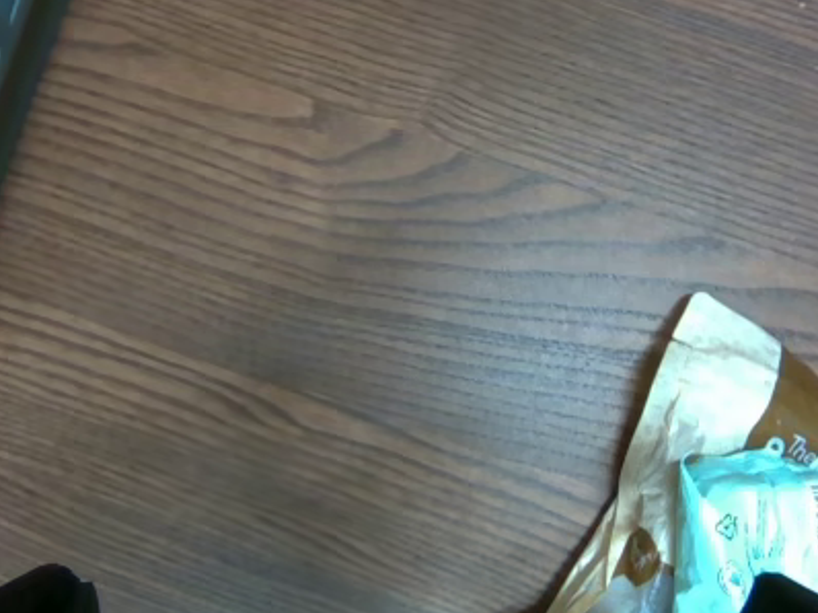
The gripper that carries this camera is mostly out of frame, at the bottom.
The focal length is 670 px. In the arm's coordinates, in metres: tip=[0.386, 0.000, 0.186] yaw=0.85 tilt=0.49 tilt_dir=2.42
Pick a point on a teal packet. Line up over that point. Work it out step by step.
Teal packet: at (769, 515)
Spot straight below the gripper: (402, 462)
Offset right in the image ≈ 0.132 m
Offset up in the image ≈ -0.012 m
Image right, in the arm's axes = (cos(yaw), sin(yaw)) = (cos(0.85), sin(0.85)) = (0.660, 0.751)
Image up, in the arm's axes = (-sin(yaw), cos(yaw)) = (-0.751, 0.660)
Move = offset right * image right + offset up * image up = 0.132 * (0.660, 0.751) + (-0.012) * (-0.751, 0.660) = (0.096, 0.091) m
New position = tip + move = (0.386, 0.000) + (0.096, 0.091) = (0.482, 0.091) m
Length of the move = sqrt(0.096^2 + 0.091^2) = 0.132 m
Lined up to begin with (within 0.02 m)? 0.132 >= 0.02, so no
